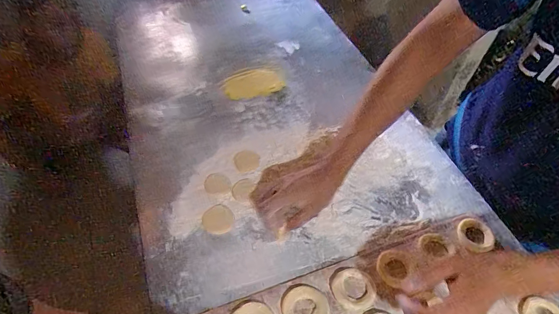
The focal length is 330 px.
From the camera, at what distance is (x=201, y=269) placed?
0.53 m

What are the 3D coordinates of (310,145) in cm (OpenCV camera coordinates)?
(6.4, -2.4, 68.8)

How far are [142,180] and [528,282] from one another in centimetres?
62.5

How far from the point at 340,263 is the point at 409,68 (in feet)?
1.13

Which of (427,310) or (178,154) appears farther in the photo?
(178,154)

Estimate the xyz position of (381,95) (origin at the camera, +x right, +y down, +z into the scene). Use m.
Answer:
(0.178, -0.107, 0.579)

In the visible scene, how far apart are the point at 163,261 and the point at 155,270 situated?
1.9 centimetres

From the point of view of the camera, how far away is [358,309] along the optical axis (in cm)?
49.5

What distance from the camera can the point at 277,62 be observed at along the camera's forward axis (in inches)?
34.51

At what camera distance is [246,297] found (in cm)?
50.2

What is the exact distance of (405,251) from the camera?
0.56m

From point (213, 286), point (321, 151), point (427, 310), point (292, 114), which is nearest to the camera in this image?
point (427, 310)

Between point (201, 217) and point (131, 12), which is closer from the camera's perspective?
point (201, 217)

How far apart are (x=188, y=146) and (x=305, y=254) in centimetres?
32.9

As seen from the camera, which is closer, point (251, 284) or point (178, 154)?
point (251, 284)

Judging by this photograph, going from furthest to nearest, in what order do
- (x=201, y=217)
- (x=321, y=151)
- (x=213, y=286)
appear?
1. (x=321, y=151)
2. (x=201, y=217)
3. (x=213, y=286)

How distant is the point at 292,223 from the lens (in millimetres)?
548

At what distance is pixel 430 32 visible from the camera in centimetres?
52.5

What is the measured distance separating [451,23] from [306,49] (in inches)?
17.47

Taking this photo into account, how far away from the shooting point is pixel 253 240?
56.8 centimetres

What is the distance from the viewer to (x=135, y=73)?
846 mm

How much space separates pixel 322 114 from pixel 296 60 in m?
0.19

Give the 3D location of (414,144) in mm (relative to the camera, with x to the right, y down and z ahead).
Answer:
(300, -27, 730)
